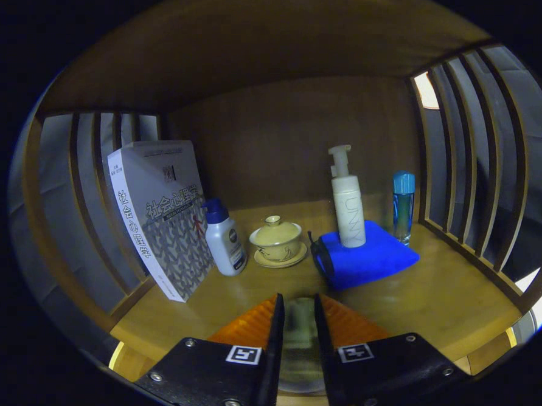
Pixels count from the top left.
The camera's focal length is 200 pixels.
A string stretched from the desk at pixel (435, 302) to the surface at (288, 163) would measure thirty-two centimetres.
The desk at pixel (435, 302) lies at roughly thirteen centimetres from the camera.
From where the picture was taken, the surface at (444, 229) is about twenty-three centimetres away.
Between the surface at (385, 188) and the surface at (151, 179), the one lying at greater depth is the surface at (385, 188).
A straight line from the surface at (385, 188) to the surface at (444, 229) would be fourteen centimetres long.
